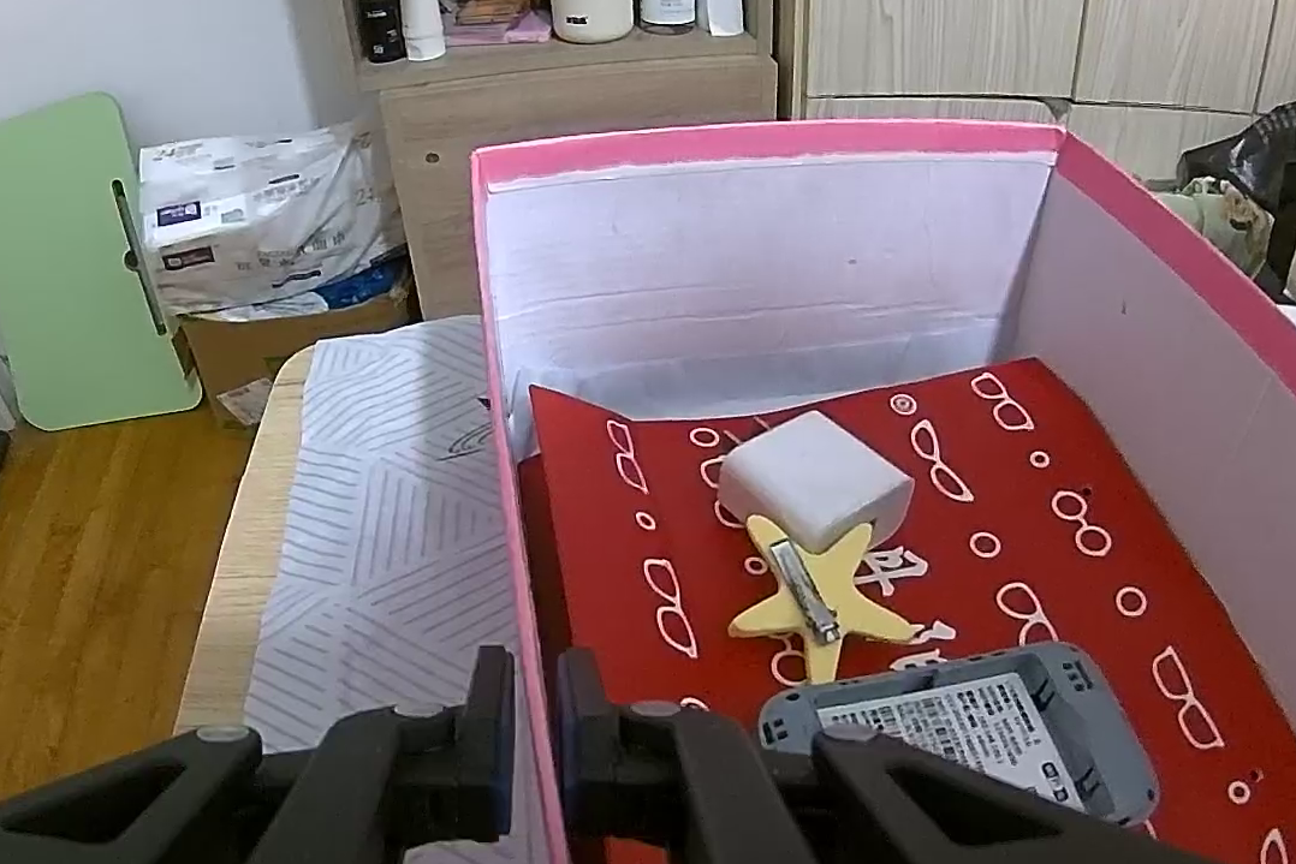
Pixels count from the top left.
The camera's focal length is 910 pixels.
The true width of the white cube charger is 1.9 inches.
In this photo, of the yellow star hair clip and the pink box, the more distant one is the pink box.
